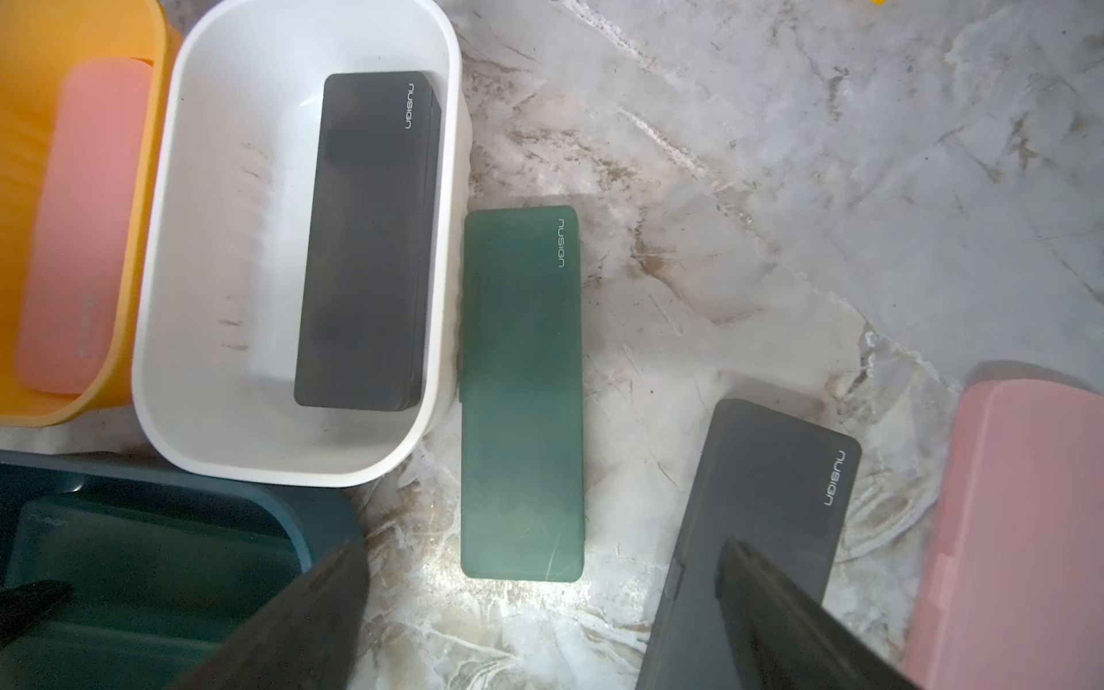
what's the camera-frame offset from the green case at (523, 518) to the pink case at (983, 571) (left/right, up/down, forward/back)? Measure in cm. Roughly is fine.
right by 23, down by 2 and back by 2

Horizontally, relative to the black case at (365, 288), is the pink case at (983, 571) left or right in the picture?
right

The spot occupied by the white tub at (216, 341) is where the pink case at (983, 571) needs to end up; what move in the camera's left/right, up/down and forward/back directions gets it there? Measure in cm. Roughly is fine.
left by 42, up by 11 and forward by 4

